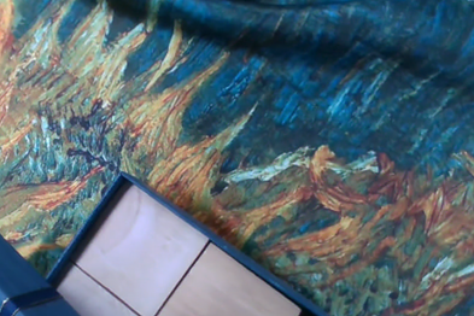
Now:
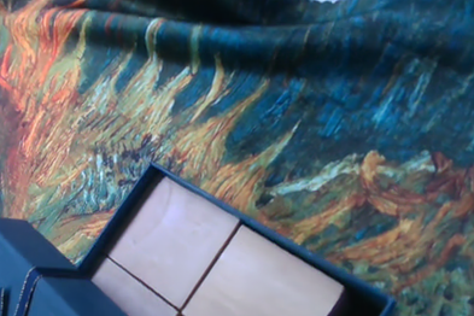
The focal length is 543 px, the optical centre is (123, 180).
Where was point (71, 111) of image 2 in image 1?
[7, 59]
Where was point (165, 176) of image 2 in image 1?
[133, 185]
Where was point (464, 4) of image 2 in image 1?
[435, 9]
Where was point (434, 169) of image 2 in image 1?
[378, 170]
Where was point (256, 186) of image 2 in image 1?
[211, 172]
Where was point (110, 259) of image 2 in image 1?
[78, 267]
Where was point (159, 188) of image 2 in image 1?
[128, 197]
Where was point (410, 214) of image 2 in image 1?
[351, 212]
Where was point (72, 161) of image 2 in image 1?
[13, 121]
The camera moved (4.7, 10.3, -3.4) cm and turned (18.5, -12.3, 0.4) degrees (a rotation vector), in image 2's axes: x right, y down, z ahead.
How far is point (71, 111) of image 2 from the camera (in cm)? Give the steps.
In image 1: (7, 59)
Lens distortion: small
Corrected for the turn = (7, 59) rotated by (-18.5, 12.3, -0.4) degrees = (127, 238)
Parallax in y = 238 - 111 = 127 px
Pixels from centre = 238 - 180 = 58 px
Depth = (focal length * move down - pixels from centre * move ahead) / parallax = (543 * 10.3 - 58 * (-3.4)) / 127 = (5592.9 - (-197.2)) / 127 = 5790.1 / 127 = 45.6 cm
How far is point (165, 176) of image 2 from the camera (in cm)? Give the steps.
In image 1: (133, 185)
Lens distortion: small
Corrected for the turn = (133, 185) rotated by (-18.5, 12.3, -0.4) degrees = (258, 370)
Parallax in y = 370 - 176 = 194 px
Pixels from centre = 370 - 180 = 190 px
Depth = (focal length * move down - pixels from centre * move ahead) / parallax = (543 * 10.3 - 190 * (-3.4)) / 194 = (5592.9 - (-646)) / 194 = 6238.9 / 194 = 32.2 cm
